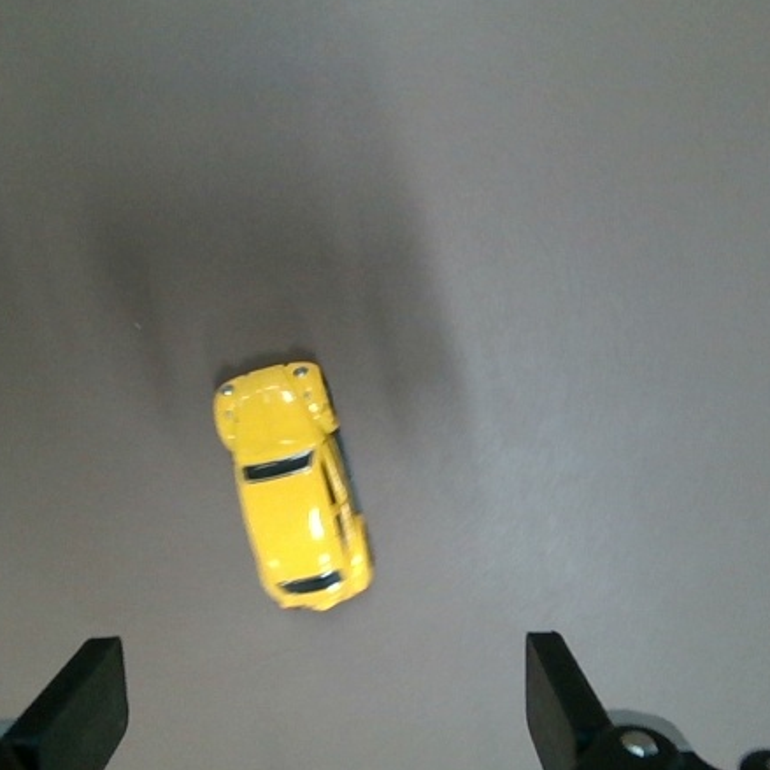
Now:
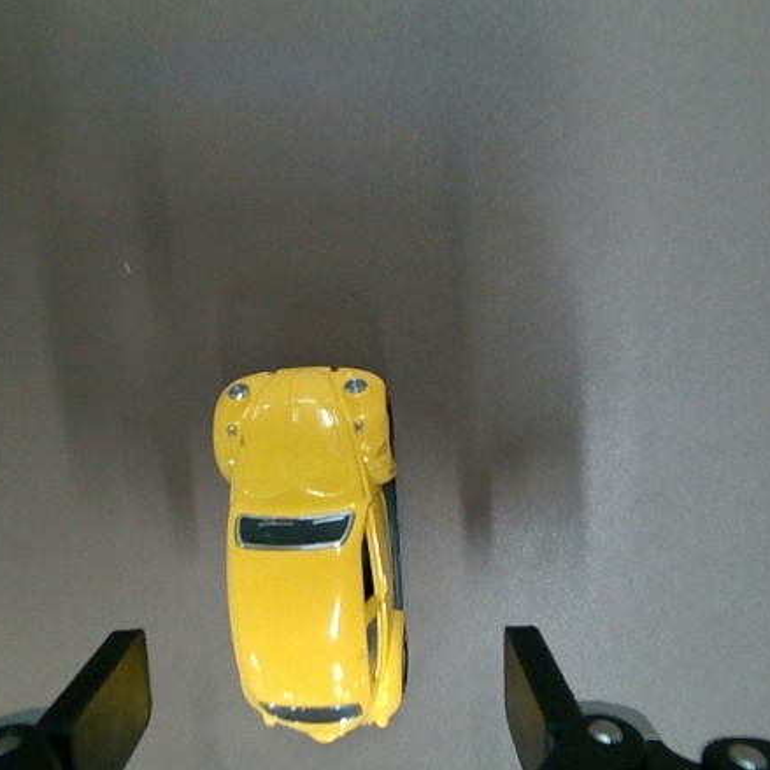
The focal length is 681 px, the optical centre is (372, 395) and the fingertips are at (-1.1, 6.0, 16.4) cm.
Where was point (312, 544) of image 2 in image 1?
[290, 471]
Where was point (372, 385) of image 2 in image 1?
[311, 369]
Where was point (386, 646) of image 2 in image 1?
[352, 533]
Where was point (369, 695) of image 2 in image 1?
[347, 565]
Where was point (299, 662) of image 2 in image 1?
[297, 550]
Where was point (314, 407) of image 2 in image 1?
[278, 390]
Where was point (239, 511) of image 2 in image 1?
[241, 463]
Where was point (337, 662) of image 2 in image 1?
[322, 551]
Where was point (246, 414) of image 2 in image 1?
[235, 403]
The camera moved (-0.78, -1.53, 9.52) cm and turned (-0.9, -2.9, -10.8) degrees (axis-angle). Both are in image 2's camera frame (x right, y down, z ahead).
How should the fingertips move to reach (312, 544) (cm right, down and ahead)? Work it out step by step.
Same point in image 1: (290, 471)
Lens distortion: small
Corrected for the turn = (290, 471) rotated by (0.9, 2.9, 10.8) degrees = (313, 447)
Shift in y = 447 − 544 = -97 px
Pixels from centre = 447 − 395 = 52 px
Depth = (focal length × move down − pixels from centre × move ahead) / shift = (681 × (-1.53) − 52 × 9.52) / (-97) = (-1041.93 − 495.04) / (-97) = -1536.97 / (-97) = 15.8 cm
Right of the camera = (x − centre x) × depth / focal length = (312 − 372) × 15.8 / 681 = -1.4 cm
Down from the camera = (y − centre y) × depth / focal length = (544 − 395) × 15.8 / 681 = 3.5 cm
From the fingertips = (right, down, depth) − fingertips = (-1.4, 3.5, 15.8) − (-1.1, 6.0, 16.4) = (-0.3, -2.5, -0.6) cm
Between the fingers? no
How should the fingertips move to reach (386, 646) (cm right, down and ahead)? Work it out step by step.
Same point in image 1: (352, 533)
Lens distortion: small
Corrected for the turn = (352, 533) rotated by (0.9, 2.9, 10.8) degrees = (362, 519)
Shift in y = 519 − 646 = -127 px
Pixels from centre = 519 − 395 = 124 px
Depth = (focal length × move down − pixels from centre × move ahead) / shift = (681 × (-1.53) − 124 × 9.52) / (-127) = (-1041.93 − 1180.48) / (-127) = -2222.41 / (-127) = 17.5 cm
Right of the camera = (x − centre x) × depth / focal length = (386 − 372) × 17.5 / 681 = 0.4 cm
Down from the camera = (y − centre y) × depth / focal length = (646 − 395) × 17.5 / 681 = 6.5 cm
From the fingertips = (right, down, depth) − fingertips = (0.4, 6.5, 17.5) − (-1.1, 6.0, 16.4) = (1.5, 0.5, 1.1) cm
Between the fingers? maybe
